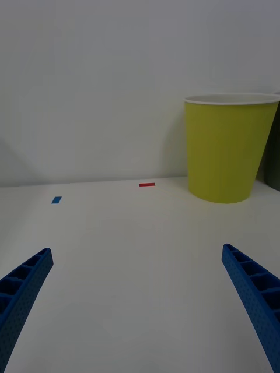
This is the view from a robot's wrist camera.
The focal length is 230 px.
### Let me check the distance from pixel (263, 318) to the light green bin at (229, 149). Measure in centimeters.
40.2

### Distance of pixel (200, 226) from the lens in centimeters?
44.8

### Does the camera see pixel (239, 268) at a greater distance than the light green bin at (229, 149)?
No

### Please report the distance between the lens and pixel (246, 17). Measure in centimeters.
52.6

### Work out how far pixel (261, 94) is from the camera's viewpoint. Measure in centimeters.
52.5

